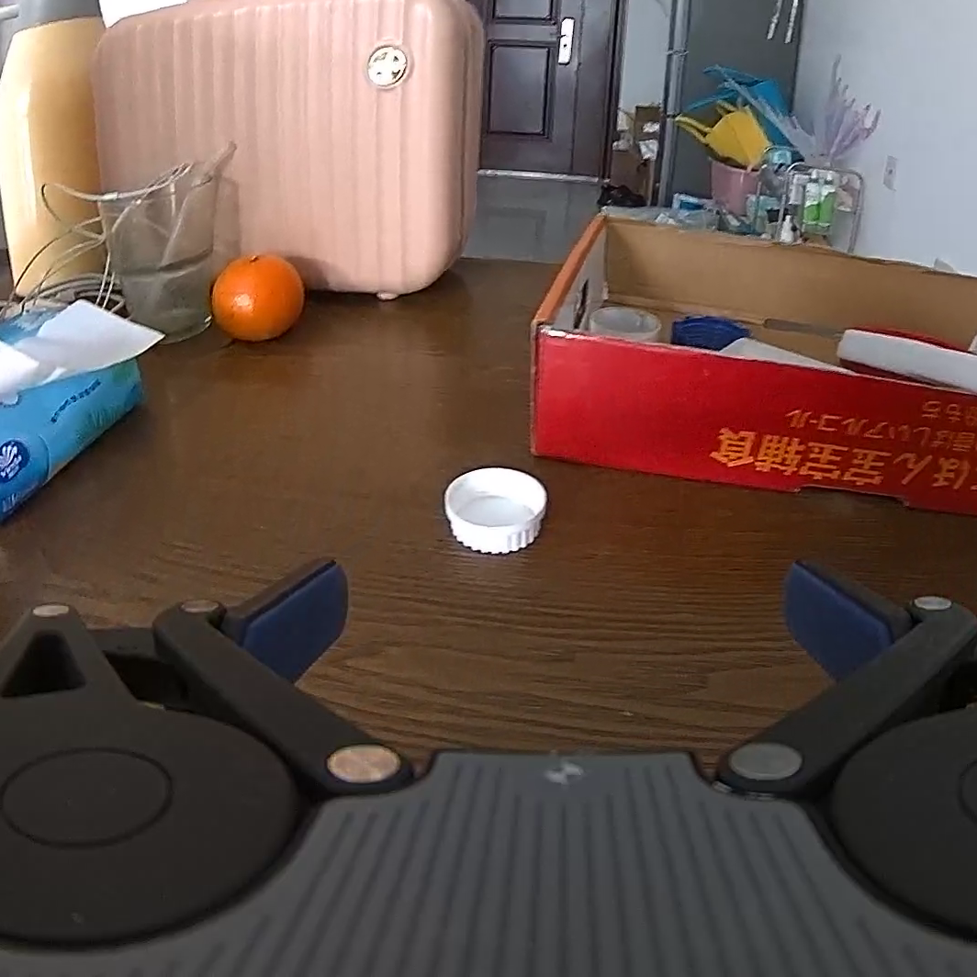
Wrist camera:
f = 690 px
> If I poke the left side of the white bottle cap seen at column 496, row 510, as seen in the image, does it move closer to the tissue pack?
No
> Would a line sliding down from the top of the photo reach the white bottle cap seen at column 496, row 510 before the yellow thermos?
No
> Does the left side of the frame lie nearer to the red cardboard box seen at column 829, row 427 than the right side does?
No
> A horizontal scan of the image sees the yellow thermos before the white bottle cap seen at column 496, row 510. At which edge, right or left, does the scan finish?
Right
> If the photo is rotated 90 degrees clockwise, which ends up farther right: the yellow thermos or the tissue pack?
The yellow thermos
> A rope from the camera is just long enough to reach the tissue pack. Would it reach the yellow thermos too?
No
